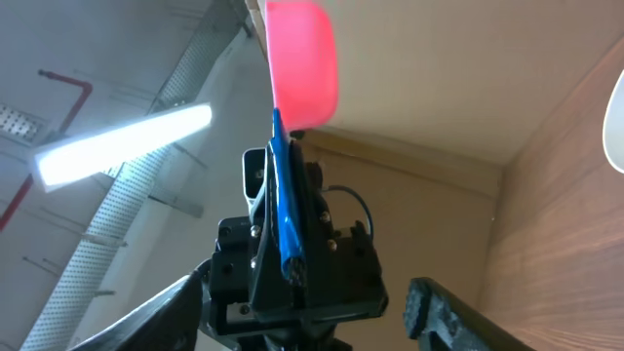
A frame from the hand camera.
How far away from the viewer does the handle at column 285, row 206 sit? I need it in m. 0.13 meters
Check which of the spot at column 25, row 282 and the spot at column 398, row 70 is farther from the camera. the spot at column 25, row 282
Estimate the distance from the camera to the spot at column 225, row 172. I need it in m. 2.47 meters
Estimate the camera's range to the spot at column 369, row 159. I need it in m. 1.11 meters
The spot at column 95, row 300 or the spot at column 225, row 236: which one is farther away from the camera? the spot at column 95, row 300
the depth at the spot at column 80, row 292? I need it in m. 1.85 meters
